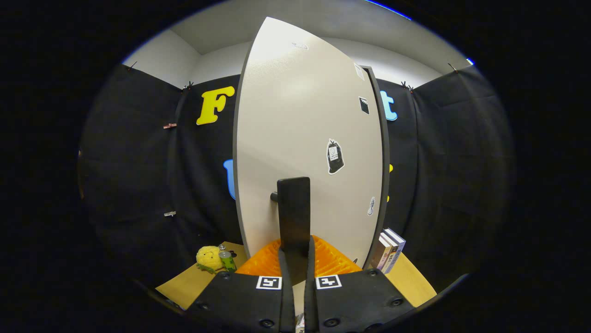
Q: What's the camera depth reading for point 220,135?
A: 83.8 cm
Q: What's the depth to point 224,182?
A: 84.7 cm
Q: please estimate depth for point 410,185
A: 84.1 cm
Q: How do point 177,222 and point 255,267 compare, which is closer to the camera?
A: point 255,267
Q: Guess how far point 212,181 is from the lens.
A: 84.7 cm
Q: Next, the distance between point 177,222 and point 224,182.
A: 56.9 cm
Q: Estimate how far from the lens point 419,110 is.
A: 74.9 cm
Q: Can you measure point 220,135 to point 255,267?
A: 95.3 cm
